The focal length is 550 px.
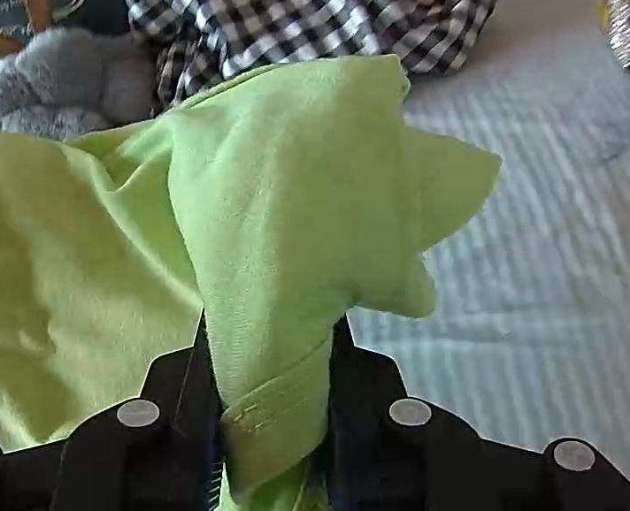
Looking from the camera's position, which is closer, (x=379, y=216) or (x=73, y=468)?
(x=73, y=468)

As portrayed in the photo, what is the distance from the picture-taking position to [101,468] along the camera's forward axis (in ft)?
0.226

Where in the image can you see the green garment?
(25,274)

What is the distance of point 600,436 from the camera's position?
0.657 ft

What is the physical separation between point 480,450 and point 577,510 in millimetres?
18

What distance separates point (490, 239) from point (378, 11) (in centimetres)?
15.2

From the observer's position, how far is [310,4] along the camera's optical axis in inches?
12.54

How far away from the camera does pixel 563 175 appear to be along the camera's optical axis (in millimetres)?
274

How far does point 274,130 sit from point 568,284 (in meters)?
0.192

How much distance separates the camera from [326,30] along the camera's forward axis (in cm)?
31.1

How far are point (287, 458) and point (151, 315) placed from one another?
2.78 inches

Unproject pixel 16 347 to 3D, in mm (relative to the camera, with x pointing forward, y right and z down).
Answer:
(156, -95, 33)

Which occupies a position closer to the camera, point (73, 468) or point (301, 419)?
point (73, 468)

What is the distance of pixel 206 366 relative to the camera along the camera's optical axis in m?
0.096

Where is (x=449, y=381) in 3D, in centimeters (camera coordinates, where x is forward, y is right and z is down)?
(23.2, 6.0, 5.7)

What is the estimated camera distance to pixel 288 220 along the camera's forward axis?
3.80 inches

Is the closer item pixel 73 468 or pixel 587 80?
pixel 73 468

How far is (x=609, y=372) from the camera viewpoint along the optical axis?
0.213 meters
